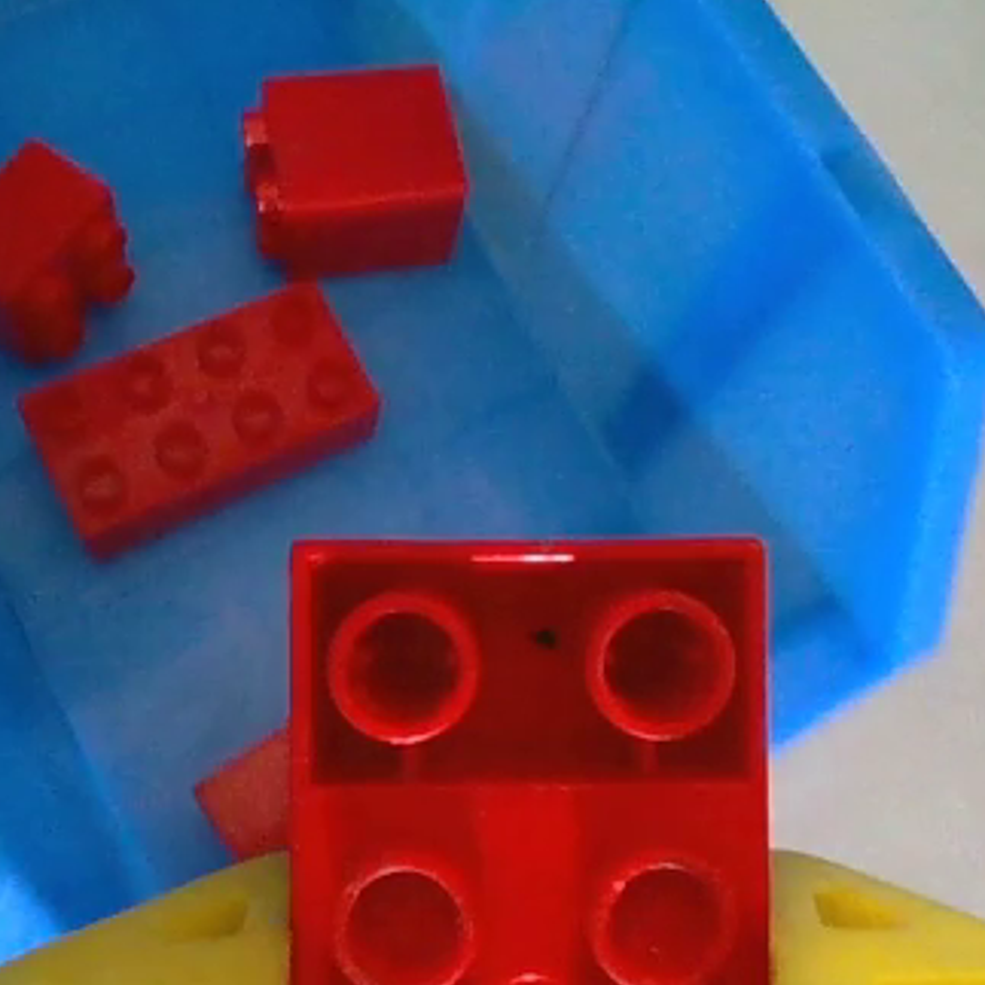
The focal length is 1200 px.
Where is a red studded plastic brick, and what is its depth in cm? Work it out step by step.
Pixel: (529, 959)
Endpoints: (294, 875), (766, 875)
Apparent size = 766 − 294 = 472 px
True size ≈ 2.7 cm
Distance = focal length × true size ÷ apparent size = 1200 × 2.7 ÷ 472 = 6.9 cm
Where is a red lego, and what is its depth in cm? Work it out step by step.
Pixel: (157, 434)
Endpoints: (52, 482), (348, 345)
Apparent size = √((348 − 52)² + (482 − 345)²) = 326 px
True size ≈ 6.2 cm
Distance = focal length × true size ÷ apparent size = 1200 × 6.2 ÷ 326 = 22.8 cm
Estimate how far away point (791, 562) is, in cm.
21.6
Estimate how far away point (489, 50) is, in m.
0.236
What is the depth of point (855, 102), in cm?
32.0
